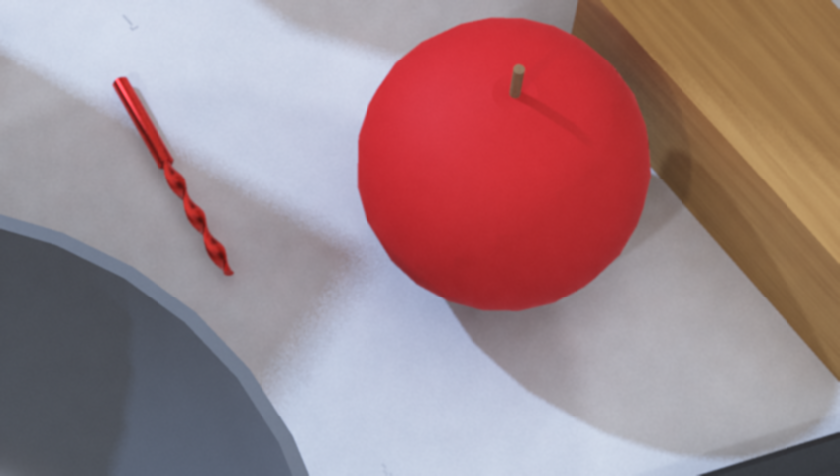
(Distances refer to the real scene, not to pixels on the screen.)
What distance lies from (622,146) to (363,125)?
0.063 meters

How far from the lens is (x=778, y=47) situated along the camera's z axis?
0.396 meters

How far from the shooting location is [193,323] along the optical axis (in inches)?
12.56

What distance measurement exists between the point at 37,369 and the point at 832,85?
0.202m

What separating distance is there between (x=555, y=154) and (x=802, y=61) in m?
0.080

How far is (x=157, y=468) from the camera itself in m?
0.354

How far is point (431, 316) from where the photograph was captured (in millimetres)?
405

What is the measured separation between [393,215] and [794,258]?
9.9 cm

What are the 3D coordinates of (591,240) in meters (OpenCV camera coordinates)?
(0.039, 0.001, 0.364)

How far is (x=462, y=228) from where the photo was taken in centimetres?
35.8

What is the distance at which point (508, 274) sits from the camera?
0.364 meters

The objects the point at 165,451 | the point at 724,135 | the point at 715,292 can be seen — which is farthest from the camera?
the point at 715,292

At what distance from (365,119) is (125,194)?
75mm

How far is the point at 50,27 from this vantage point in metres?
0.439

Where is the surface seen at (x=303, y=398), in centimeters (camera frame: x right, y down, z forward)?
(-2.9, 3.9, 39.4)

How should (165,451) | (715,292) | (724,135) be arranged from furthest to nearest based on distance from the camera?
(715,292) > (724,135) > (165,451)

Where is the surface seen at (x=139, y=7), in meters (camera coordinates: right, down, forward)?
(-0.078, -0.064, 0.443)

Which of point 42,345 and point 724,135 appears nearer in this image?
point 42,345

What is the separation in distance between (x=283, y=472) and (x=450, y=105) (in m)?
0.095

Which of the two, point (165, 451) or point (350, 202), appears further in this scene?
point (350, 202)

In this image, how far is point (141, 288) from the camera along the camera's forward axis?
1.057ft

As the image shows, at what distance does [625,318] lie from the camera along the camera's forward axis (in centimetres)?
40.7
